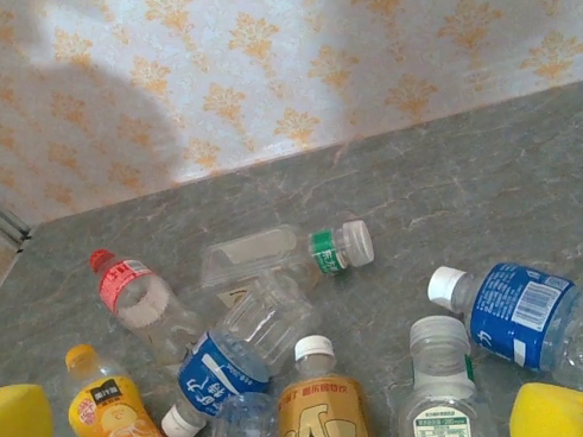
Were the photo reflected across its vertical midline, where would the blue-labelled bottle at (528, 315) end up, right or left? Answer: left
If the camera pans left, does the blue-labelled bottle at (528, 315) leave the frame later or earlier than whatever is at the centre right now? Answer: earlier
